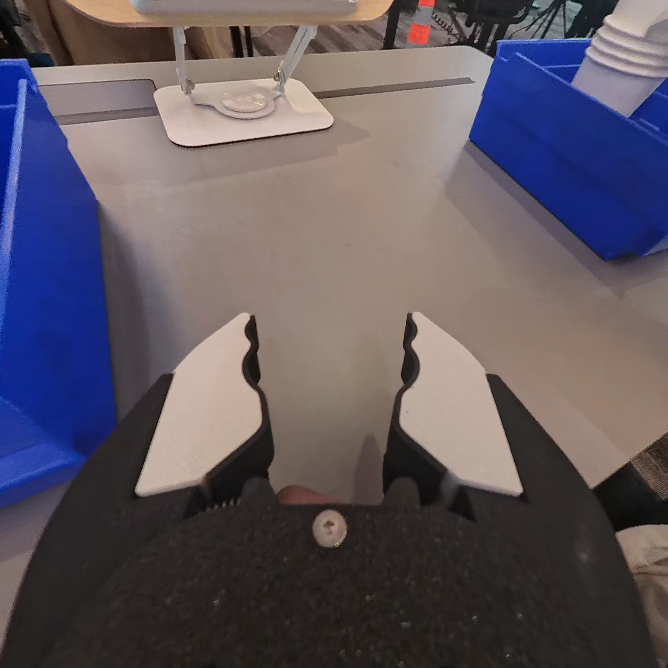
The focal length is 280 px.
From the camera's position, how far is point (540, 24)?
3202mm

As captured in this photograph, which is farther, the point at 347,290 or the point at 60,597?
the point at 347,290

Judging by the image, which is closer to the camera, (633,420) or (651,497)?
(633,420)

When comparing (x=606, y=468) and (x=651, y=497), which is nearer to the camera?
(x=606, y=468)

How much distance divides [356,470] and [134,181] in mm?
368

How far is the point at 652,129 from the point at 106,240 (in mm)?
665

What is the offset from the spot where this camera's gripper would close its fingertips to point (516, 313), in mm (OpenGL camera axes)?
(170, 9, -116)

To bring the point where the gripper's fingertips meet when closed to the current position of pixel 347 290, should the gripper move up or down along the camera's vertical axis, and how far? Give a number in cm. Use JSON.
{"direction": "up", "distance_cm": 3.0}

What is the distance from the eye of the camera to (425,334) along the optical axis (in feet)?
0.353

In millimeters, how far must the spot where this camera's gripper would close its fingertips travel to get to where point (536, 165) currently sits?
371

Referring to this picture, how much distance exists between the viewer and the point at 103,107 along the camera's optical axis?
377mm

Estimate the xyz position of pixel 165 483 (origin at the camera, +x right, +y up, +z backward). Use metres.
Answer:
(-0.036, -0.032, -0.060)

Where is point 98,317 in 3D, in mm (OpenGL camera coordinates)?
(-170, 12, -202)

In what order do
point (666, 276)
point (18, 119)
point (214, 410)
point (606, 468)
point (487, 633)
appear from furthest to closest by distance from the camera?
point (666, 276) → point (606, 468) → point (18, 119) → point (214, 410) → point (487, 633)

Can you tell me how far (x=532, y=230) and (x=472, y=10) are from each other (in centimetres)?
291.3

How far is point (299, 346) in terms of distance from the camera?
0.224 m

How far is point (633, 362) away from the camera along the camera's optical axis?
0.243 metres

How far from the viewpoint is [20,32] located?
5.406ft

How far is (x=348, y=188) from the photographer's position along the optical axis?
13.23 inches

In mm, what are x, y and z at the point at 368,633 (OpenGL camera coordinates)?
(5, -41, -38)

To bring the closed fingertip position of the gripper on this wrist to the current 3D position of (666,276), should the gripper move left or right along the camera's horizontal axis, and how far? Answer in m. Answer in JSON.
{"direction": "right", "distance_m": 0.361}

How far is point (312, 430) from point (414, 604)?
15.7cm

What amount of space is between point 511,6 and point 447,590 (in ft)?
11.230

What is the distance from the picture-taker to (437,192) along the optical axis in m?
0.347

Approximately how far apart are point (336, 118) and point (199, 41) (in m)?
1.263

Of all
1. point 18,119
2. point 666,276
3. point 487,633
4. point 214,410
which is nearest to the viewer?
point 487,633

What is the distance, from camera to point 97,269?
0.233 m
